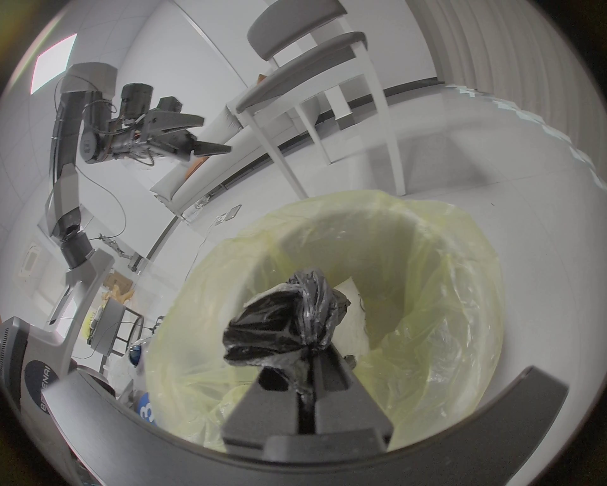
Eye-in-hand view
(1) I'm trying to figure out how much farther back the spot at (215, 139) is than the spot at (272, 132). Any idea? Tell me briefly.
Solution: Around 52.3 centimetres deeper.
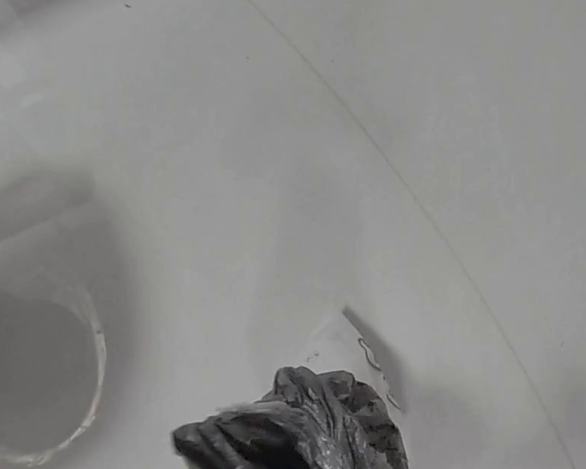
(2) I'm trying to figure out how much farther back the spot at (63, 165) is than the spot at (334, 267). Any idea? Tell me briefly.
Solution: Around 4.4 centimetres deeper.
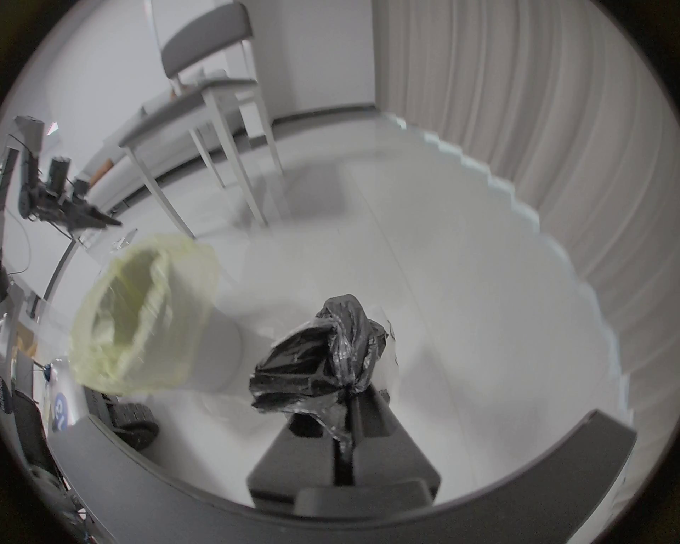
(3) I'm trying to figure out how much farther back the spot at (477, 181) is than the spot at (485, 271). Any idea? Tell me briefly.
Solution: Around 25.3 centimetres deeper.
